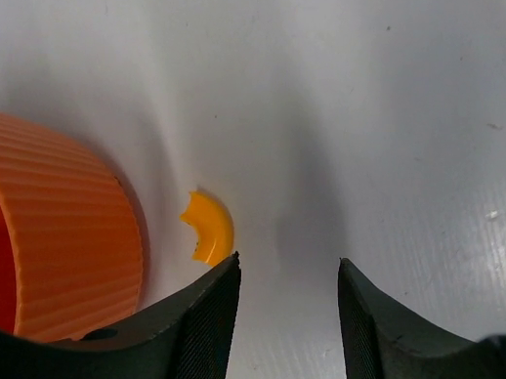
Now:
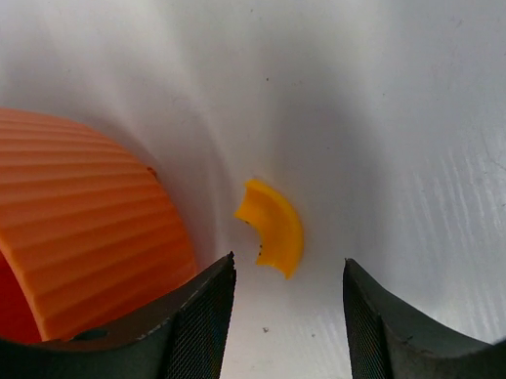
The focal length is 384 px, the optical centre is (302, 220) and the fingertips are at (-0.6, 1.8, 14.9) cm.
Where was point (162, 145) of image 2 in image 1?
[126, 158]
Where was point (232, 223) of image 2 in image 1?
[177, 223]
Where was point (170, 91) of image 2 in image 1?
[142, 117]
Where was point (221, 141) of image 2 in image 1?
[175, 159]
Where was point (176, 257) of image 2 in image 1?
[131, 253]
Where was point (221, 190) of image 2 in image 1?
[170, 197]
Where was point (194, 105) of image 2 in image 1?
[159, 131]
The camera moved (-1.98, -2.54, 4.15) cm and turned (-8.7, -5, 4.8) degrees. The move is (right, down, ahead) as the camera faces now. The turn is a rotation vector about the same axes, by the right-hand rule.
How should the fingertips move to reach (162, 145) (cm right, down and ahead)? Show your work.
Same point in image 1: (126, 158)
Lens distortion: small
With the camera's turn undone = (126, 158) rotated by (8.7, 5, -4.8) degrees = (153, 113)
Parallax in y = 113 - 145 = -32 px
Pixels from centre = 113 - 220 = -107 px
Depth = (focal length * move down - pixels from centre * move ahead) / parallax = (384 * (-2.54) - (-107) * 4.15) / (-32) = (-975.36 - (-444.05)) / (-32) = -531.31 / (-32) = 16.6 cm
Right of the camera = (x - centre x) * depth / focal length = (162 - 302) * 16.6 / 384 = -6.1 cm
Down from the camera = (y - centre y) * depth / focal length = (145 - 220) * 16.6 / 384 = -3.2 cm
From the fingertips = (right, down, depth) - fingertips = (-6.1, -3.2, 16.6) - (-0.6, 1.8, 14.9) = (-5.5, -5.0, 1.7) cm
Between the fingers? no
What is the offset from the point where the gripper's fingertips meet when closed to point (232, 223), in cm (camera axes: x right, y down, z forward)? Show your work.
Same point in image 1: (177, 223)
Lens distortion: small
With the camera's turn undone = (177, 223) rotated by (8.7, 5, -4.8) degrees = (211, 174)
Parallax in y = 174 - 223 = -49 px
Pixels from centre = 174 - 220 = -46 px
Depth = (focal length * move down - pixels from centre * move ahead) / parallax = (384 * (-2.54) - (-46) * 4.15) / (-49) = (-975.36 - (-190.9)) / (-49) = -784.46 / (-49) = 16.0 cm
Right of the camera = (x - centre x) * depth / focal length = (232 - 302) * 16.0 / 384 = -2.9 cm
Down from the camera = (y - centre y) * depth / focal length = (223 - 220) * 16.0 / 384 = 0.1 cm
From the fingertips = (right, down, depth) - fingertips = (-2.9, 0.1, 16.0) - (-0.6, 1.8, 14.9) = (-2.3, -1.7, 1.1) cm
Between the fingers? no
